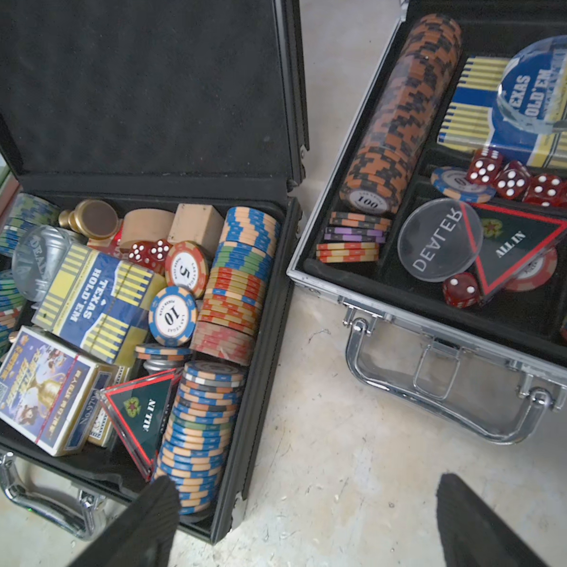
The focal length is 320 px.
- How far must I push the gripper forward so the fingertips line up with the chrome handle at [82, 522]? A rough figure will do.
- The chrome handle at [82, 522] is 7 cm ahead.
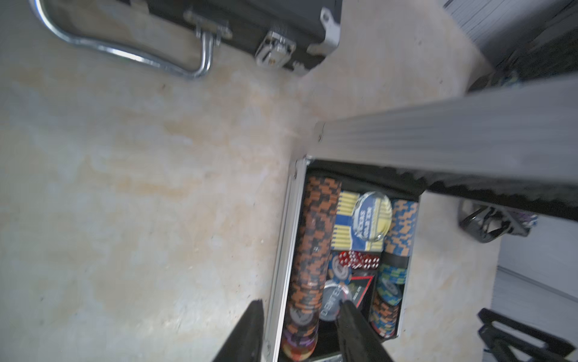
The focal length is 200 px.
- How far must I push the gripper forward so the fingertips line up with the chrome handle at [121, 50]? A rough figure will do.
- The chrome handle at [121, 50] is 11 cm ahead.
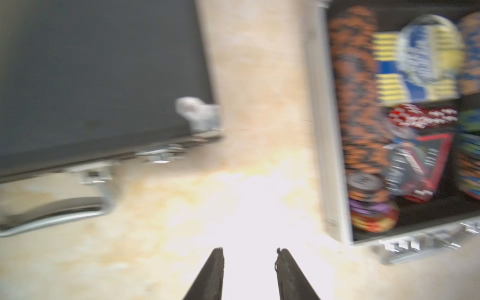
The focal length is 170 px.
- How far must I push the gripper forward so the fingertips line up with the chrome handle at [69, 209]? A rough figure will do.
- The chrome handle at [69, 209] is 4 cm ahead.
